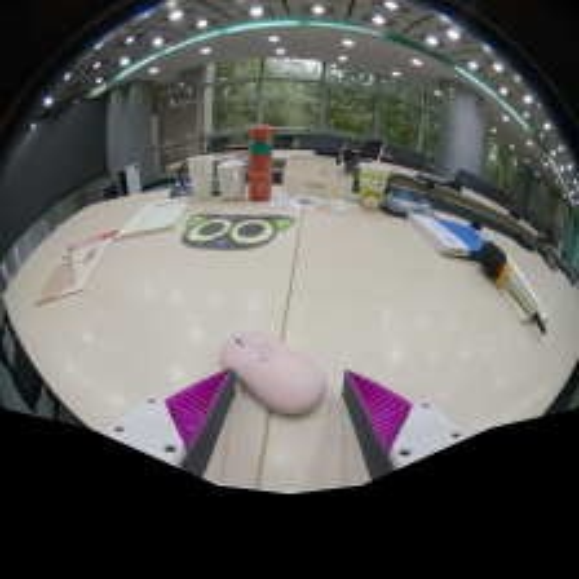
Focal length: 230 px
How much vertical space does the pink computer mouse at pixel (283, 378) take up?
It's 1.1 inches tall.

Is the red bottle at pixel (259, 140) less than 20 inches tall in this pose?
Yes.

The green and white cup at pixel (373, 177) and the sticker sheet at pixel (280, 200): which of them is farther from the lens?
The sticker sheet is deeper.

